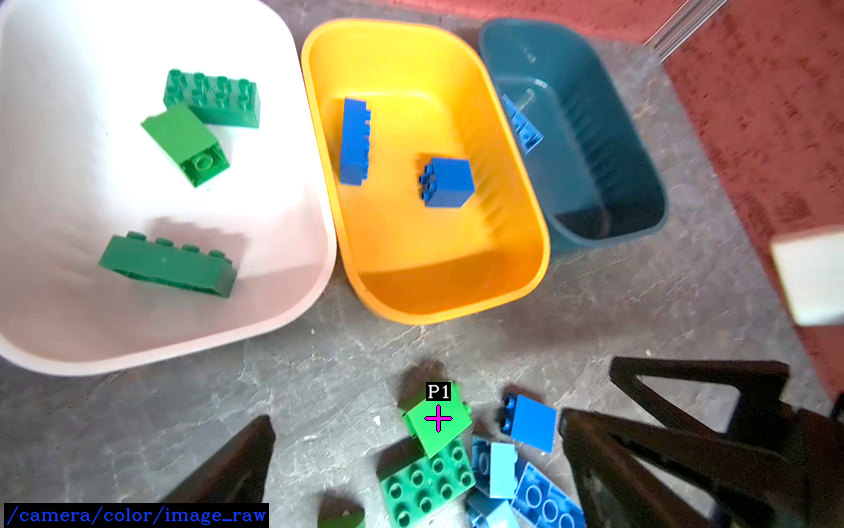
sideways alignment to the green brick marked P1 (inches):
right by 0.6
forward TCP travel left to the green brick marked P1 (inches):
3.1
